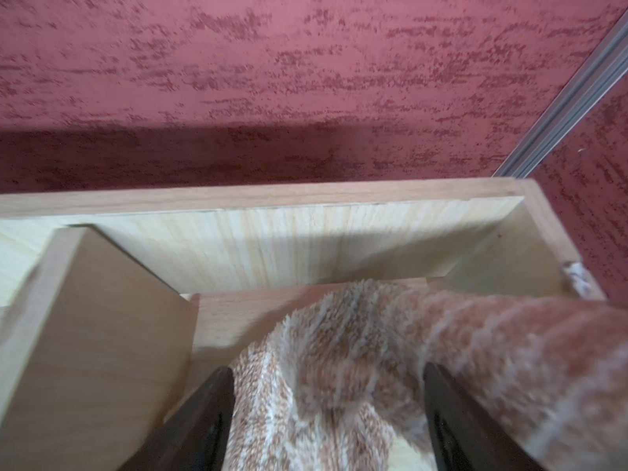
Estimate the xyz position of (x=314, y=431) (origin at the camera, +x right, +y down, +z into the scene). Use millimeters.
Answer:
(1, 92, 135)

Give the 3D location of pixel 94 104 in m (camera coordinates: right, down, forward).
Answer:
(-0.269, -0.150, 0.333)

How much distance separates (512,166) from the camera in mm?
458

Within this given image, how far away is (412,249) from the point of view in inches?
5.70

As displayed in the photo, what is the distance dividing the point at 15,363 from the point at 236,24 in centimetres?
30.3

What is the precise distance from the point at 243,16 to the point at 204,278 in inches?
9.99

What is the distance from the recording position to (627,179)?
31.6 cm

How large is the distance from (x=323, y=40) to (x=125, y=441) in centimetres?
34.5

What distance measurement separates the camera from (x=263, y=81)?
322 millimetres

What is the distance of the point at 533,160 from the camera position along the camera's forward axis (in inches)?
17.13

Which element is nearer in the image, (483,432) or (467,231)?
(483,432)

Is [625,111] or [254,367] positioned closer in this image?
[254,367]

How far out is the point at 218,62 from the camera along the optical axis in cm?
30.2

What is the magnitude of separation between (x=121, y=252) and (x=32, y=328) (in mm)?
40

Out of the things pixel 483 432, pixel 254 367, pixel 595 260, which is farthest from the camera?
pixel 595 260

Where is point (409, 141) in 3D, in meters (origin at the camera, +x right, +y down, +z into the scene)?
(0.157, -0.143, 0.422)

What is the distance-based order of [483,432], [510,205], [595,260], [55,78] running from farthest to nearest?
[595,260], [55,78], [510,205], [483,432]

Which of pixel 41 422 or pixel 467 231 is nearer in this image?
pixel 41 422

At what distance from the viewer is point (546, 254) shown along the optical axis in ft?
0.344

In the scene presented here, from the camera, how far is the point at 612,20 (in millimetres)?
291

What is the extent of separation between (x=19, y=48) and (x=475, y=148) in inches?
23.77

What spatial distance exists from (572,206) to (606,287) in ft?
0.379

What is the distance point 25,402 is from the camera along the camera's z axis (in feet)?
0.275
